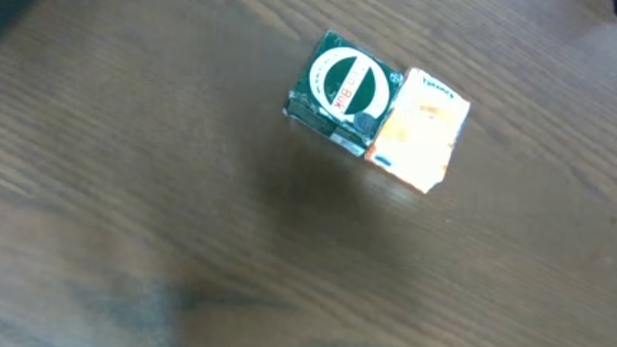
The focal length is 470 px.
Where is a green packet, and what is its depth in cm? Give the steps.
Position in the image: (346, 88)
Opposite edges: (321, 132), (369, 53)
Span in pixels = √((369 - 321)² + (132 - 53)²) = 92 px
Real span ≈ 6.4 cm
Distance from the camera = focal length · real span / span in pixels = 470 · 6.4 / 92 = 32.7 cm
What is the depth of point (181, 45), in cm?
30.8
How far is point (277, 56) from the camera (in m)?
0.33
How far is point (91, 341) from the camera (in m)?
0.25
